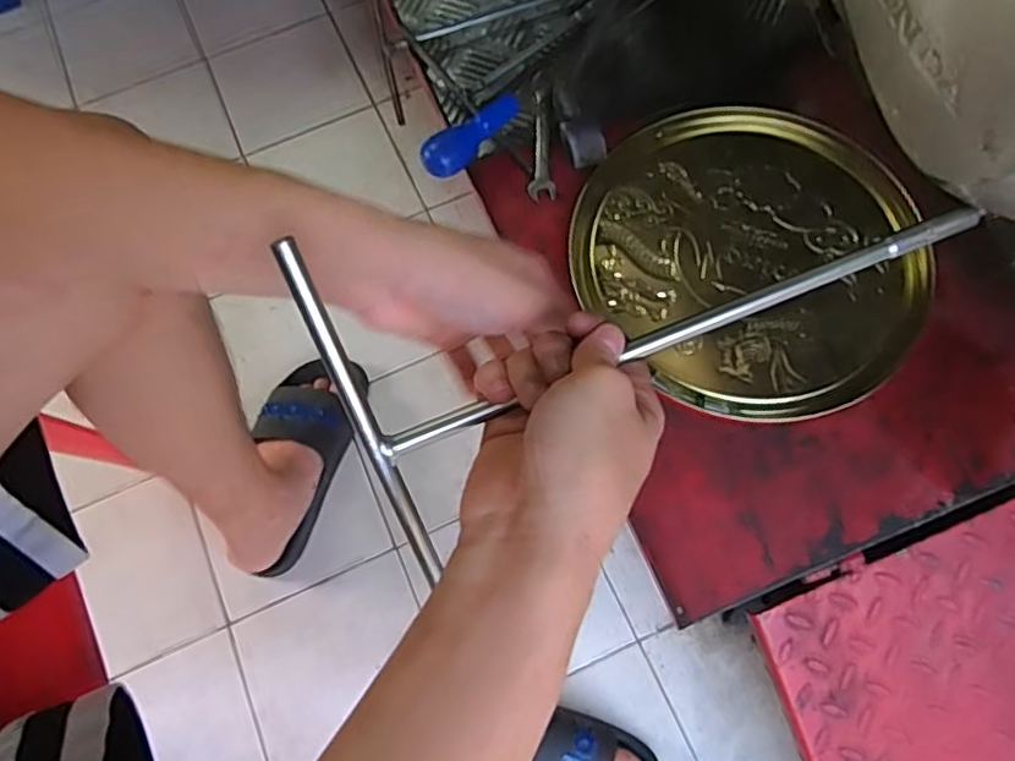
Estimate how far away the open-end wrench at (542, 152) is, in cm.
59.1
